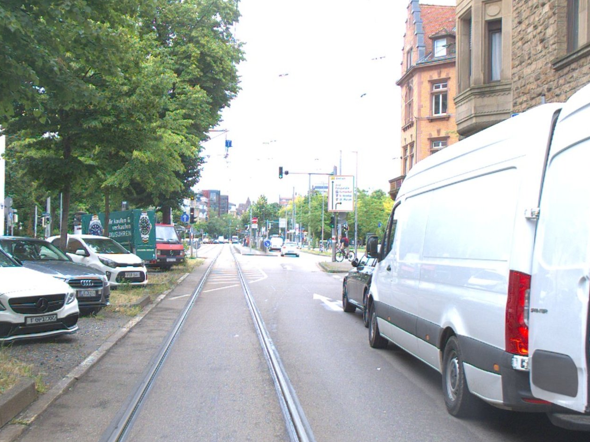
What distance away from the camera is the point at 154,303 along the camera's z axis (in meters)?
16.9

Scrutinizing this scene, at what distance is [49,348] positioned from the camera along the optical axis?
974cm

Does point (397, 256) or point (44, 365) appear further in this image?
point (397, 256)

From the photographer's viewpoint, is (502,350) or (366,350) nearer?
(502,350)

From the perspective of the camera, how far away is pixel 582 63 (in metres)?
15.5

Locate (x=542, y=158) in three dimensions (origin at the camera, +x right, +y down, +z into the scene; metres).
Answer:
(1.79, -0.43, 5.62)

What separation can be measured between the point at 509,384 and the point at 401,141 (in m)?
52.8

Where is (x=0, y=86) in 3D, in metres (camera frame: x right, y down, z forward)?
(-3.18, -1.39, 8.04)

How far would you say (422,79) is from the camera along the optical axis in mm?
52390

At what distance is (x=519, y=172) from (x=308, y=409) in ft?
8.96

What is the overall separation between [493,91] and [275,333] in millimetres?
9998

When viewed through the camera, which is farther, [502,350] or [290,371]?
[290,371]

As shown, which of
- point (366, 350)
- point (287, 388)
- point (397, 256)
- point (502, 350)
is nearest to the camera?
point (502, 350)

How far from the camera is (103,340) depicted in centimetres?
1089

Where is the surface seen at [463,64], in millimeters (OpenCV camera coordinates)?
(4581, -4053, 21025)

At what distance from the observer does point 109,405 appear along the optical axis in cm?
680

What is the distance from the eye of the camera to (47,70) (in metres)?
8.45

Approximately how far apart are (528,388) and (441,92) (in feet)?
156

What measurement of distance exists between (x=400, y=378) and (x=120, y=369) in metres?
3.24

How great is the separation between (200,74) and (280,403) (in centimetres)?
2559

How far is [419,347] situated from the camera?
8.48 m

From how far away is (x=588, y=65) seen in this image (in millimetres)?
15234

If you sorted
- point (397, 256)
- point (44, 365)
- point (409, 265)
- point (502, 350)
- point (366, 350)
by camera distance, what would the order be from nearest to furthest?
point (502, 350) < point (44, 365) < point (409, 265) < point (397, 256) < point (366, 350)
